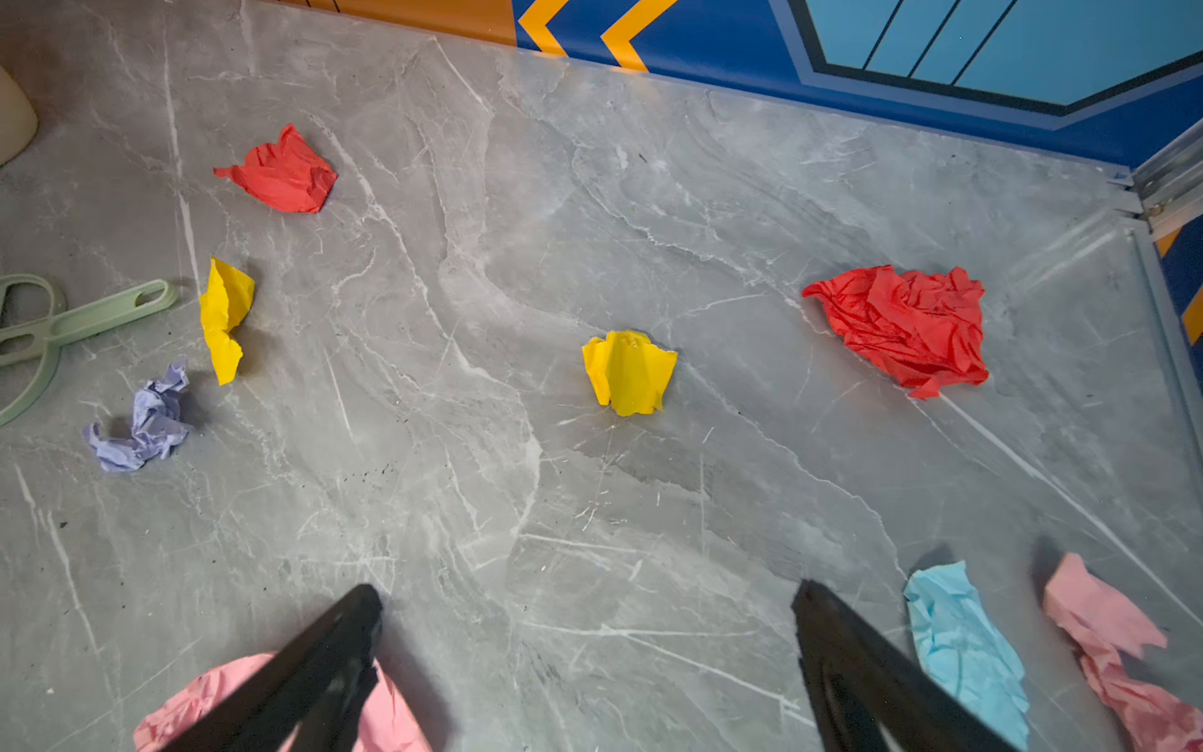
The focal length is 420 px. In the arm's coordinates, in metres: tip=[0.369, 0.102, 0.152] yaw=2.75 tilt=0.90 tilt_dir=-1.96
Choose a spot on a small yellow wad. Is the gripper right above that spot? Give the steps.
Small yellow wad: pixel (628, 371)
Spot straight below the gripper: (584, 587)
Offset right in the image ≈ 0.028 m
Offset up in the image ≈ 0.109 m
Image right, in the arm's axes = (cos(yaw), sin(yaw)) = (cos(2.75), sin(2.75)) = (-0.924, 0.382)
Image up, in the arm's axes = (-sin(yaw), cos(yaw)) = (-0.382, -0.924)
Move = offset right · image right + offset up · image up = 0.028 · (-0.924, 0.382) + 0.109 · (-0.382, -0.924) = (-0.068, -0.090) m
Target = tip + move = (0.369, 0.102) + (-0.068, -0.090) = (0.301, 0.012) m
Length of the move = √((-0.068)² + (-0.090)²) = 0.113 m
Lined up (within 0.02 m)? 0.113 ≥ 0.02, so no
